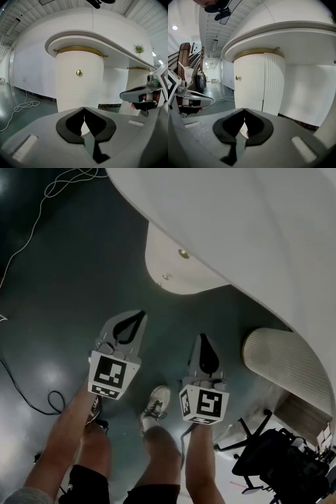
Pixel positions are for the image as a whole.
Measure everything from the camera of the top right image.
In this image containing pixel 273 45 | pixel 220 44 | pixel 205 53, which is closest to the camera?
pixel 273 45

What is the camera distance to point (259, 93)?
245 millimetres

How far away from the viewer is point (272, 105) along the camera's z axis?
27.4cm

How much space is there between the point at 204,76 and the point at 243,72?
4112 millimetres

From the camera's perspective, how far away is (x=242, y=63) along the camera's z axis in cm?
24.4

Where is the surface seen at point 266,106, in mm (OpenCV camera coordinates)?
(83, 125, 261)

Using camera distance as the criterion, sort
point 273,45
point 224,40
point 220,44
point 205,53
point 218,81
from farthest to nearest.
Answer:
point 218,81 → point 205,53 → point 220,44 → point 224,40 → point 273,45

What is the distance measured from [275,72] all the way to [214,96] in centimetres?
168.9

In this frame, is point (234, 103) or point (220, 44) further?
point (220, 44)

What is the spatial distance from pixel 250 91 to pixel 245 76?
7.5 cm

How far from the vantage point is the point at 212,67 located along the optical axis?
11.926 feet

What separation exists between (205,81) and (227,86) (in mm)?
2418

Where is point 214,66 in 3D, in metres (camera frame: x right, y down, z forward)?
(-3.450, -1.646, 3.708)

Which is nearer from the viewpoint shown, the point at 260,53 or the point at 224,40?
the point at 260,53

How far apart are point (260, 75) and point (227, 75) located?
2215 mm

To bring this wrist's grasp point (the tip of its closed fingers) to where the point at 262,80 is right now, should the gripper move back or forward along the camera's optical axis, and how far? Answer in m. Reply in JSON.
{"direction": "forward", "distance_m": 0.129}

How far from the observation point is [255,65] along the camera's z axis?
0.224m

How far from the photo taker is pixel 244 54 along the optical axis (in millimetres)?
228

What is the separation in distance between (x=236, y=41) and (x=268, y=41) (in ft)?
0.421

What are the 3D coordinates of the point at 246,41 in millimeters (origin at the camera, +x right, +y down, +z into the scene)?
(-14, -160, 153)

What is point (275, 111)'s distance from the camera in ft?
1.013

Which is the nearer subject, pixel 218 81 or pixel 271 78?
pixel 271 78

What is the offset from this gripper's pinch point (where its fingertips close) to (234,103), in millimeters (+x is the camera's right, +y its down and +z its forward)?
(-370, 387, 938)

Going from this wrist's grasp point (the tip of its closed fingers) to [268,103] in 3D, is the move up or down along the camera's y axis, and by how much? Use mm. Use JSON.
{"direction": "down", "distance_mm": 54}

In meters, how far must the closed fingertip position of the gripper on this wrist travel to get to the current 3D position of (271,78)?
0.195

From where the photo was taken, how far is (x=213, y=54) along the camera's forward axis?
9.874 ft

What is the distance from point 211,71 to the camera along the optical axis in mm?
3640
